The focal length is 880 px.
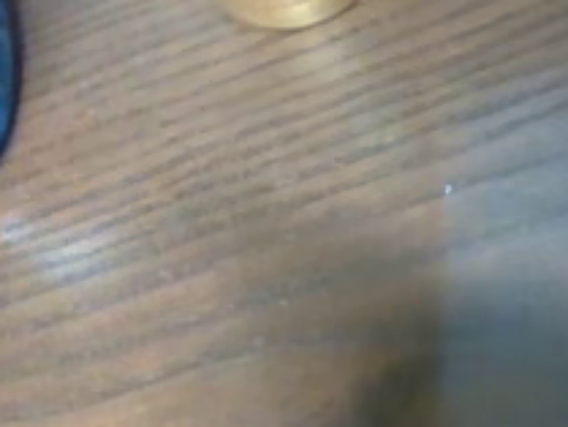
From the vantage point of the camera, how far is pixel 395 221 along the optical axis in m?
0.180

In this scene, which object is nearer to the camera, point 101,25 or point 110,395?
point 110,395

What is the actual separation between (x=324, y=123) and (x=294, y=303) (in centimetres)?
4.1

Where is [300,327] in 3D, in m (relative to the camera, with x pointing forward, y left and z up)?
(0.179, -0.004, -0.023)

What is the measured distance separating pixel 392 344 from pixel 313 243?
0.028 meters

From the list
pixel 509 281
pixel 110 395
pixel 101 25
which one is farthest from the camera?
pixel 101 25

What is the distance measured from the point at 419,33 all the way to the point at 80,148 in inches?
3.20

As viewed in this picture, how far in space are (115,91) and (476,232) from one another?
95 mm

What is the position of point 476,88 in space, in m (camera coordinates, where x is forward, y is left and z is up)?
(0.185, -0.041, 0.027)

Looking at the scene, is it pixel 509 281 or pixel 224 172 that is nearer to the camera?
pixel 509 281

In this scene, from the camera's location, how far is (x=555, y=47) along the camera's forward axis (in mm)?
182

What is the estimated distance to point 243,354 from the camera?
0.596 ft

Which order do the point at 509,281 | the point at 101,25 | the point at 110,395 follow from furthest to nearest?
the point at 101,25 → the point at 110,395 → the point at 509,281

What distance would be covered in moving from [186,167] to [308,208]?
0.031m

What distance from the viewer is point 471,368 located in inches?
6.40

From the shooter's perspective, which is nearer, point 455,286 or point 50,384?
point 455,286

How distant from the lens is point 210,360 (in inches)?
7.23

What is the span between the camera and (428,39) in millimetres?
195

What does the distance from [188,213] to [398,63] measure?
0.182 ft

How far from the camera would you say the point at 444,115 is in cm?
18.6

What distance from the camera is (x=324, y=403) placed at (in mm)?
171

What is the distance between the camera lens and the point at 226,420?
0.177 m

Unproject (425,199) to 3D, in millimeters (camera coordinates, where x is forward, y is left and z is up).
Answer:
(180, -29, 3)
